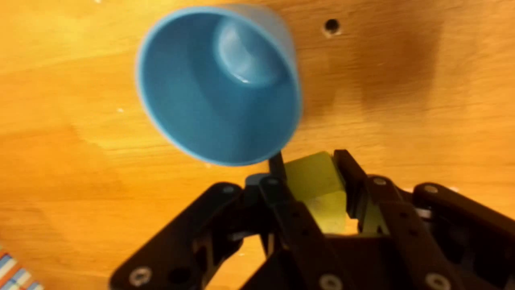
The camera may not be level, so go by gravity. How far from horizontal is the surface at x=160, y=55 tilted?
85 deg

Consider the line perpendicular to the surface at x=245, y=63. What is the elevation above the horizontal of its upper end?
86 deg

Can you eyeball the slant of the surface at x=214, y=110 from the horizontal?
80 deg

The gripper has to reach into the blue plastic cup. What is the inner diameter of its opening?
0.065 m

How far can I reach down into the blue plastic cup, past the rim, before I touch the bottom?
0.074 m

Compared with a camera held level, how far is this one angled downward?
55 deg

